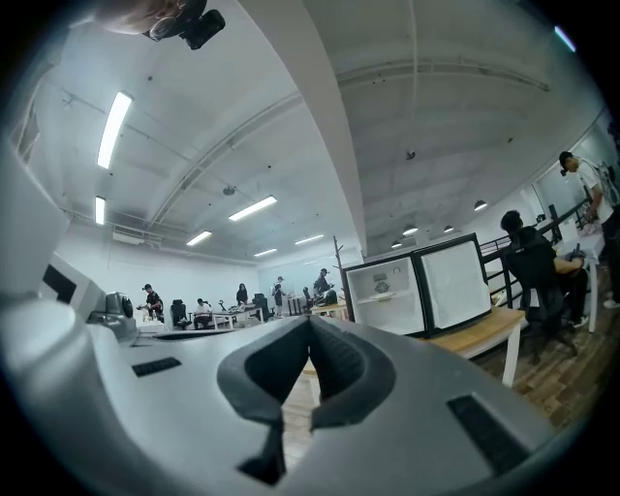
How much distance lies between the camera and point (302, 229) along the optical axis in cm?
537.4

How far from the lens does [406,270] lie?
821 mm

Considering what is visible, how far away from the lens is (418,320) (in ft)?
2.105

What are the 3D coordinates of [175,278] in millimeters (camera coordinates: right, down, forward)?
(-4423, 1077, 3771)

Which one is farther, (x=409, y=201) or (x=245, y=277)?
(x=245, y=277)

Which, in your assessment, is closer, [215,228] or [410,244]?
[215,228]

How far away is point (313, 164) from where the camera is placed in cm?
276.7

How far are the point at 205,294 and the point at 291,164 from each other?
498.5 cm

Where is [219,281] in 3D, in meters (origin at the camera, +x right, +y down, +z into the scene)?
(-3.395, 1.335, 4.910)

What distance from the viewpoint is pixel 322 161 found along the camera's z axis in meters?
2.722

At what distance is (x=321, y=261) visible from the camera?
549.0 cm

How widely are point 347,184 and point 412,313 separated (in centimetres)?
133.7

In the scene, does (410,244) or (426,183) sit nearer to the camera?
(426,183)

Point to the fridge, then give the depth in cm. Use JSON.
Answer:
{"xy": [387, 288], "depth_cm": 87.9}

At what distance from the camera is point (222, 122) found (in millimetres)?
1437

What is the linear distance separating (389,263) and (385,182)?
3.663 metres

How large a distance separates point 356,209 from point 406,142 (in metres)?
2.061

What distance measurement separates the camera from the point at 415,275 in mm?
659
